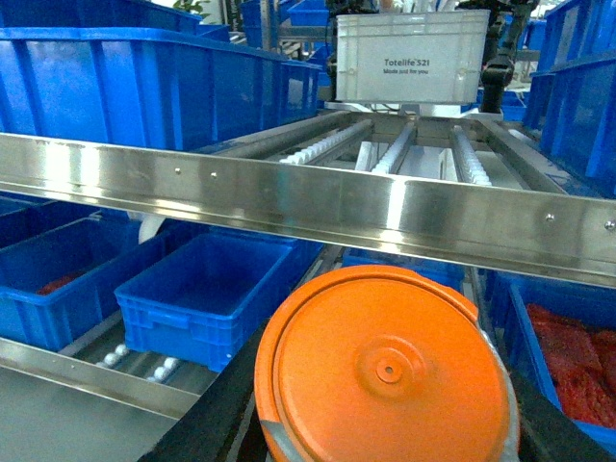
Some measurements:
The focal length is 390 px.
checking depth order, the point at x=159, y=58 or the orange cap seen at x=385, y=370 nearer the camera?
the orange cap seen at x=385, y=370
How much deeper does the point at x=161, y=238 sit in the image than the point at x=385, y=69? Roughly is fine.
approximately 9 in
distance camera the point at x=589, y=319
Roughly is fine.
approximately 40 in
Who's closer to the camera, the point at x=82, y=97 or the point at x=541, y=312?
the point at x=82, y=97
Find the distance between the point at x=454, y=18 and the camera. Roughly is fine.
approximately 38 in
